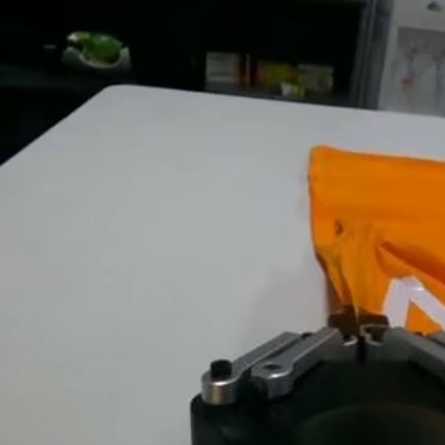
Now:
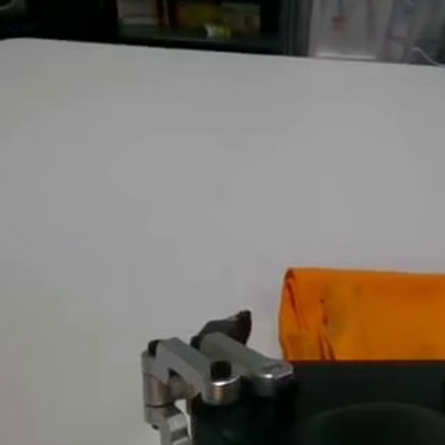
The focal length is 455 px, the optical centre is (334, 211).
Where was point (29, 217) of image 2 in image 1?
[116, 233]
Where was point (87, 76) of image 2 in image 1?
[177, 118]
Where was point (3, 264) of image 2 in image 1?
[89, 271]
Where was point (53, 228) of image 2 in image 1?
[135, 244]
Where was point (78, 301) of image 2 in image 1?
[150, 311]
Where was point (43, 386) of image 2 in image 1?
[112, 383]
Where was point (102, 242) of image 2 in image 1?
[177, 260]
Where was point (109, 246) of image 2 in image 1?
[183, 264]
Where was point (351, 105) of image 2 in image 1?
[418, 155]
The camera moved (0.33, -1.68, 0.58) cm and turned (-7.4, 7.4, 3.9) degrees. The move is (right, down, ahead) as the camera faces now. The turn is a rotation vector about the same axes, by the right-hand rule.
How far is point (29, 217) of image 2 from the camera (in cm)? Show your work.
Same point in image 1: (116, 233)
Lens distortion: small
With the camera's turn undone = (116, 233) rotated by (7.4, -7.4, -3.9) degrees = (39, 192)
Disparity in y = 192 - 217 = -25 px
Pixels from centre = 192 - 211 = -19 px
Depth = (focal length * move down - pixels from centre * move ahead) / disparity = (455 * (-1.68) - (-19) * 0.58) / (-25) = (-764.4 - (-11.02)) / (-25) = -753.38 / (-25) = 30.1 cm
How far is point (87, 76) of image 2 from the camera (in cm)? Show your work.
Same point in image 1: (177, 118)
Lens distortion: small
With the camera's turn undone = (177, 118) rotated by (7.4, -7.4, -3.9) degrees = (92, 62)
Disparity in y = 62 - 76 = -14 px
Pixels from centre = 62 - 211 = -149 px
Depth = (focal length * move down - pixels from centre * move ahead) / disparity = (455 * (-1.68) - (-149) * 0.58) / (-14) = (-764.4 - (-86.42)) / (-14) = -677.98 / (-14) = 48.4 cm
